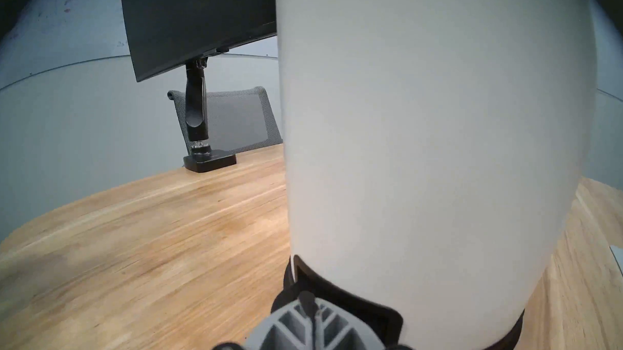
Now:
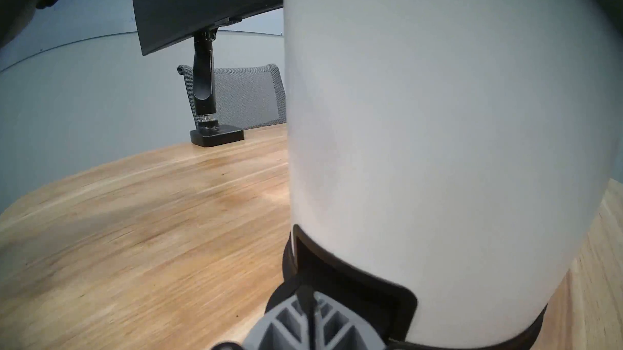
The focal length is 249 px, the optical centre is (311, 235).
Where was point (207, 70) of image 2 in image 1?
[199, 98]
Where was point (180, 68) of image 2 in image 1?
[170, 93]
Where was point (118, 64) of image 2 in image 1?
[107, 88]
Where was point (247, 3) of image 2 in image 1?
[236, 36]
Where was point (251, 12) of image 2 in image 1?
[240, 44]
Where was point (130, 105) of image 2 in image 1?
[121, 129]
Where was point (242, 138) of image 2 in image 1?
[234, 162]
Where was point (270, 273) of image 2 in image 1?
[272, 297]
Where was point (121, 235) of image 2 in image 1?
[127, 265]
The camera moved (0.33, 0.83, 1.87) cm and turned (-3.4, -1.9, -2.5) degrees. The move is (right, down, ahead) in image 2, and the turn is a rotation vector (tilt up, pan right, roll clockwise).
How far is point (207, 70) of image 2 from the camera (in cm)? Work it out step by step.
In image 1: (199, 98)
Lens distortion: too large to triangulate
Estimated depth ≈ 51.1 cm
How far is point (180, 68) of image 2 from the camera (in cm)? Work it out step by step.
In image 1: (170, 93)
Lens distortion: too large to triangulate
Estimated depth ≈ 76.9 cm
